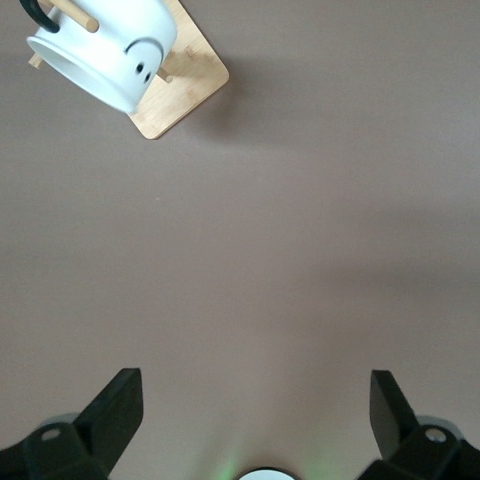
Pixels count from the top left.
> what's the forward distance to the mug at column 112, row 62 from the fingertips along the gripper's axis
6.2 inches
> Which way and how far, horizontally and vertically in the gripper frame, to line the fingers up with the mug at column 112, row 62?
4.9 inches left, 7.6 inches up
